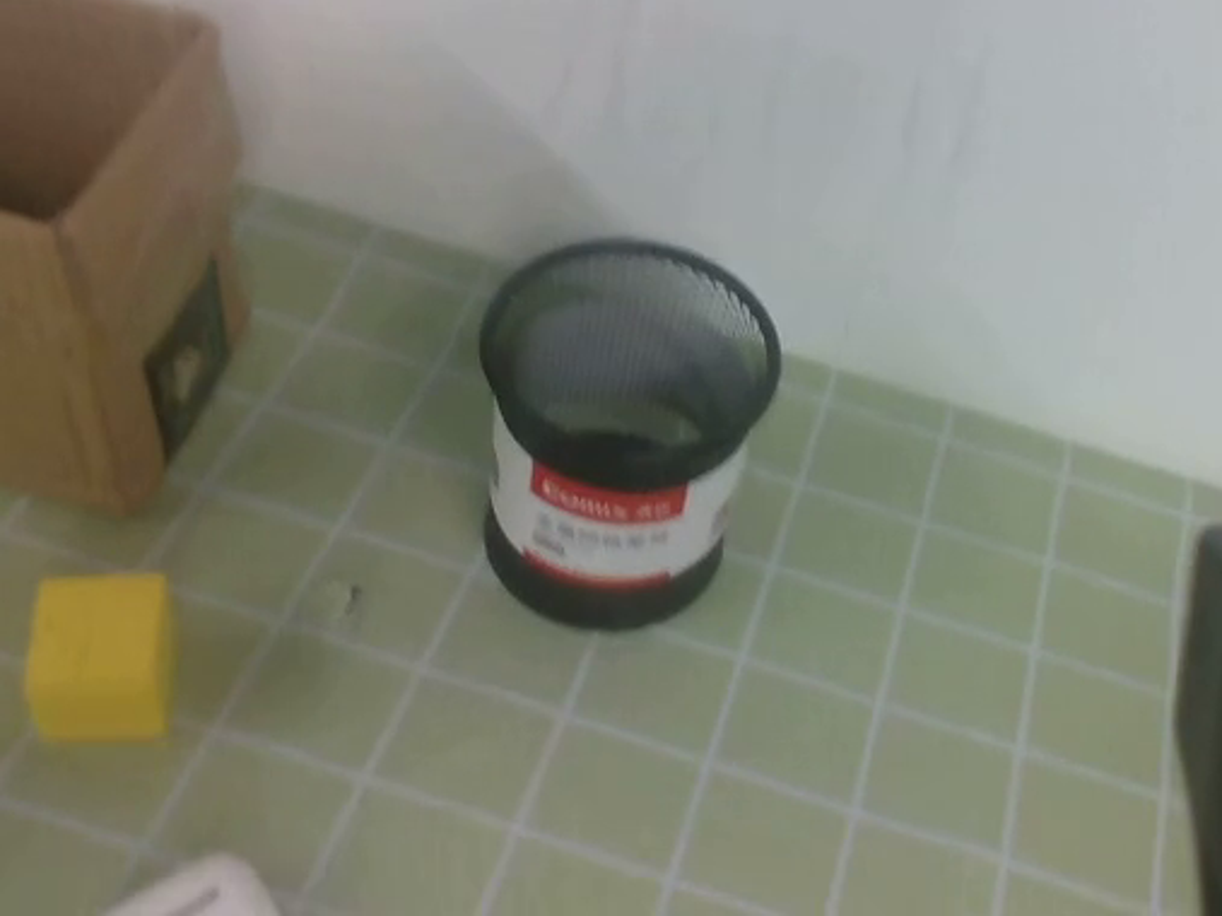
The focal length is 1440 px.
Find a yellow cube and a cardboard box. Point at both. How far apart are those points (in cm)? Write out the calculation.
Yellow cube: pixel (100, 661), depth ~ 45.8 cm
Cardboard box: pixel (131, 230), depth ~ 49.4 cm
Offset across the image ~ 13.8 cm
Depth offset = 49.4 - 45.8 = 3.6 cm
Straight-line distance = sqrt(offset across the image**2 + depth offset**2) = sqrt(13.8**2 + 3.6**2) = 14.3 cm
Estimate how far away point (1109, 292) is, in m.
0.58
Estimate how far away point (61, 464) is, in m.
0.52
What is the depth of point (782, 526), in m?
0.59
